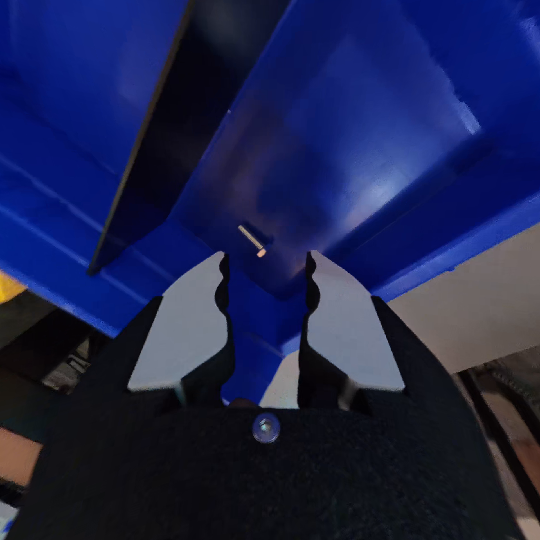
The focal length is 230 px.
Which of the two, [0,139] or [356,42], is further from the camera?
[0,139]

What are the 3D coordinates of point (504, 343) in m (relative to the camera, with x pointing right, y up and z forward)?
(0.206, -0.064, 0.199)

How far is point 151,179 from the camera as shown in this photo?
113 mm

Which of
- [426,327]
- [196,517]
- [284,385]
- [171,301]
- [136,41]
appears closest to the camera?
[196,517]

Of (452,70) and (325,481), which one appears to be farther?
(452,70)

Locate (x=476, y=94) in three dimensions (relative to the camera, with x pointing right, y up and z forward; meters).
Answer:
(0.100, 0.085, 0.109)

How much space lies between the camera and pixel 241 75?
119 millimetres

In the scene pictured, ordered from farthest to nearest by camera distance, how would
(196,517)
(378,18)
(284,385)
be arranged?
(284,385) > (378,18) > (196,517)

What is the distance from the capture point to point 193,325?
79 millimetres

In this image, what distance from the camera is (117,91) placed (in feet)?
0.48

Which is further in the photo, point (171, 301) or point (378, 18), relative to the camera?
point (378, 18)

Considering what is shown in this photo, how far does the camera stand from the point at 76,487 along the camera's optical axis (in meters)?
0.04

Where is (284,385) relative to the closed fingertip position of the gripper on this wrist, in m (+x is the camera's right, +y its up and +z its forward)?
(0.020, -0.166, 0.162)

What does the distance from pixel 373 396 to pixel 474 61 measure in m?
0.14

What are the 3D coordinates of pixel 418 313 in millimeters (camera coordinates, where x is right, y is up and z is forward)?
(131, -39, 200)

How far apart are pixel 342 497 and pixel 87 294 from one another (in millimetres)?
145

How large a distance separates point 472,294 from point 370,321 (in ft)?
0.53

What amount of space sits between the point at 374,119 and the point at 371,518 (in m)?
0.16

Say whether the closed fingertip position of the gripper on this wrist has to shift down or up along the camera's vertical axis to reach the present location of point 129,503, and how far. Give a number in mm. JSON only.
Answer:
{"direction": "down", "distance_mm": 50}

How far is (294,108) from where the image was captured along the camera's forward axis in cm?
13.5

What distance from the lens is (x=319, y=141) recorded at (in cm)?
14.2

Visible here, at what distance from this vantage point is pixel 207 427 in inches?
1.93

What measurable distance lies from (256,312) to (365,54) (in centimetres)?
17.9

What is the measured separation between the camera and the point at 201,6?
0.208 ft

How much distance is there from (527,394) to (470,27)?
1.83 m

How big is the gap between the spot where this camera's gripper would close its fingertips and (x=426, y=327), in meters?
0.17

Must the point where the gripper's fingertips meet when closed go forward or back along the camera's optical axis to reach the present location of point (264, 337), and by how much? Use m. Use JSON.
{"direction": "forward", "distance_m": 0.045}
